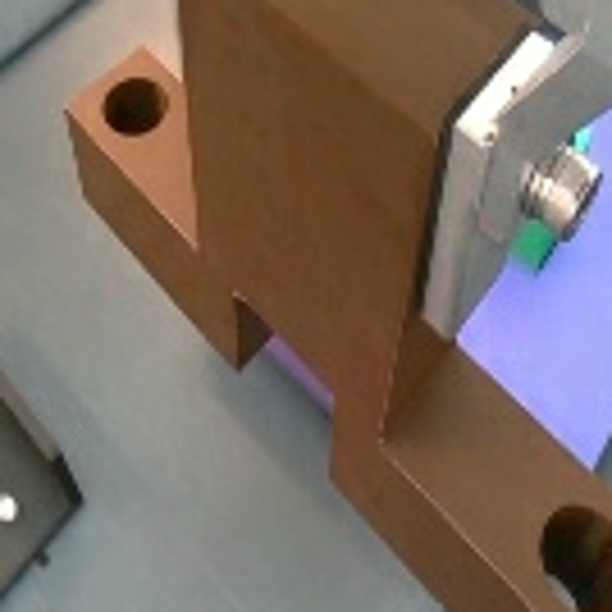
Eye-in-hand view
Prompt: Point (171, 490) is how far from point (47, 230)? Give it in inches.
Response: 6.8 in

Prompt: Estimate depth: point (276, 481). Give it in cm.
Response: 39.3 cm

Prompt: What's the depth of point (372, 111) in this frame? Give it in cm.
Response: 10.9 cm

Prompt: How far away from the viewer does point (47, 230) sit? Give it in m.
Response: 0.476 m

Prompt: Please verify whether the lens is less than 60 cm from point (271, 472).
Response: yes

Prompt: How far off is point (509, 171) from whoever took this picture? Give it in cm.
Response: 10.3 cm

